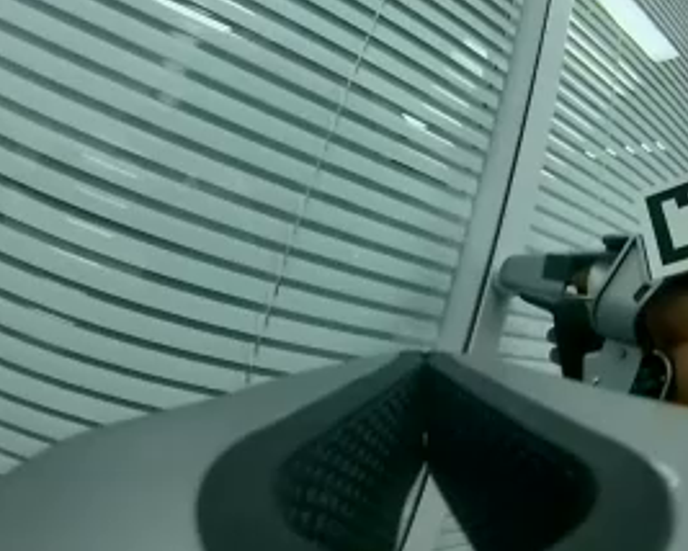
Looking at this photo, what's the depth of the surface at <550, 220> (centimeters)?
about 35.0 centimeters
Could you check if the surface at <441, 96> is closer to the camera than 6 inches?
no
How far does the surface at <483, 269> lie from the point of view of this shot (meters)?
about 0.314 meters
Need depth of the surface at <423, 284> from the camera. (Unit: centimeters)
about 31.6 centimeters
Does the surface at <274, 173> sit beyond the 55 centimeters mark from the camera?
no
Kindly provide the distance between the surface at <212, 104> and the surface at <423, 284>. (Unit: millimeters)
about 208 millimeters
